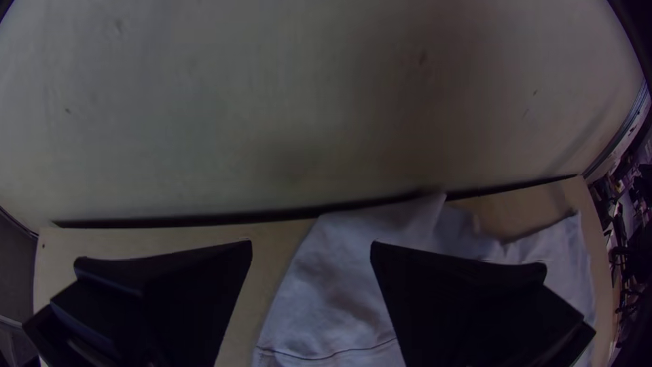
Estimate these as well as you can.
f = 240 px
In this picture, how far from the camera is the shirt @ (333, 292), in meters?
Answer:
approximately 0.178 meters
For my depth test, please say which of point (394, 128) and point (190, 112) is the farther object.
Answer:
point (394, 128)
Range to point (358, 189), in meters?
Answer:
approximately 0.214 meters
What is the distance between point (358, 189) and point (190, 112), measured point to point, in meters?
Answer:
approximately 0.155 meters
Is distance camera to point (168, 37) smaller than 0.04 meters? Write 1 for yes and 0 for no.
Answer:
0
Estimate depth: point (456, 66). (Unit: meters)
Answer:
approximately 0.109 meters
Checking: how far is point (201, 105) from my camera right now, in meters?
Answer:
approximately 0.113 meters
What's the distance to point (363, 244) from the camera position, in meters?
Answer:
approximately 0.203 meters
